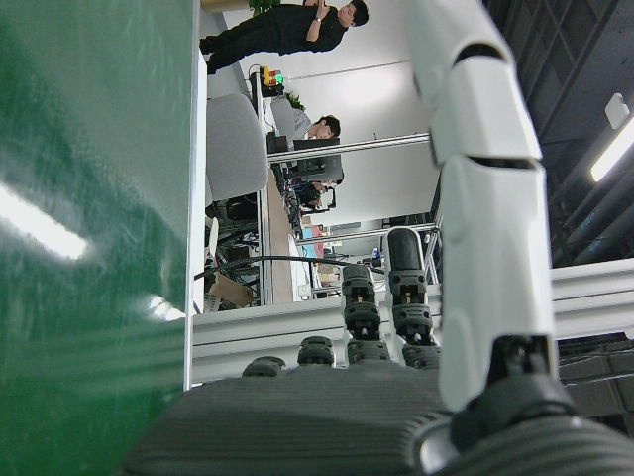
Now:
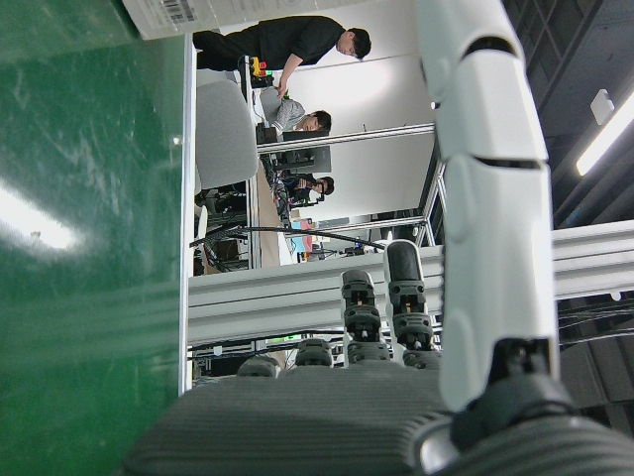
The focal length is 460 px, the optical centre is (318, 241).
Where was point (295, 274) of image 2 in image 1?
[303, 311]
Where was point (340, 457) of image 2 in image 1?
on the gripper
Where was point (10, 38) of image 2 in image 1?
[5, 140]
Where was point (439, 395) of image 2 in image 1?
on the gripper
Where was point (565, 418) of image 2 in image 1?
on the gripper
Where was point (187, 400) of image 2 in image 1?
on the gripper
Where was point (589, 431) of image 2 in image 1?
on the gripper
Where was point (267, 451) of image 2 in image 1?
on the gripper
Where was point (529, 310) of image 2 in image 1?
on the gripper
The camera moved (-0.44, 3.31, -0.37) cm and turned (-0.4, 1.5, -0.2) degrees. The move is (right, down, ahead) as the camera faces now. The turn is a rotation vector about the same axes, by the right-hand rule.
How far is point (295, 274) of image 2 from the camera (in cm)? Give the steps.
In image 1: (303, 311)
Lens distortion: small
Corrected for the turn = (303, 311) rotated by (0.4, -1.5, 0.2) degrees = (291, 308)
Parallax in y = 308 - 274 = 34 px
Pixels from centre = 308 - 241 = 67 px
Depth = (focal length * move down - pixels from centre * move ahead) / parallax = (460 * 3.31 - 67 * (-0.37)) / 34 = (1522.6 - (-24.79)) / 34 = 1547.39 / 34 = 45.5 cm
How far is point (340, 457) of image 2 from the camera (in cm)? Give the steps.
In image 1: it moves with the camera, so can't triangulate
Depth by eye: about 7.3 cm
